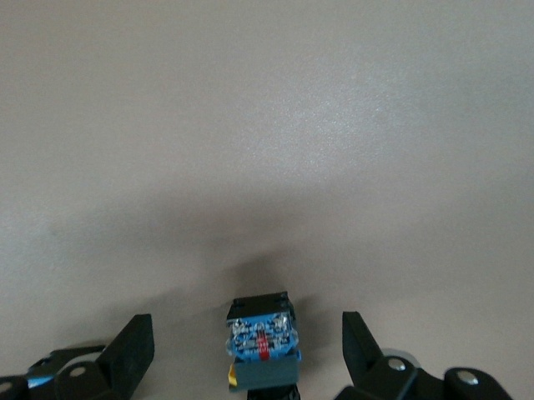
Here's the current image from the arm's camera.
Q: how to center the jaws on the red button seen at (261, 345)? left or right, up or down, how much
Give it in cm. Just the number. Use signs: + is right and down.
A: 0.7, 1.3
